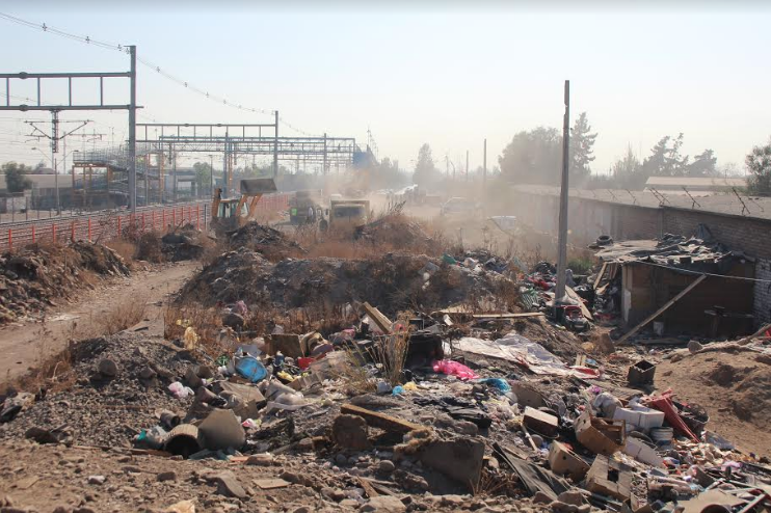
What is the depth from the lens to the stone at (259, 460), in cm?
653.5
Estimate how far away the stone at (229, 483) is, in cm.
559.8
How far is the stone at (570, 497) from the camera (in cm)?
605.1
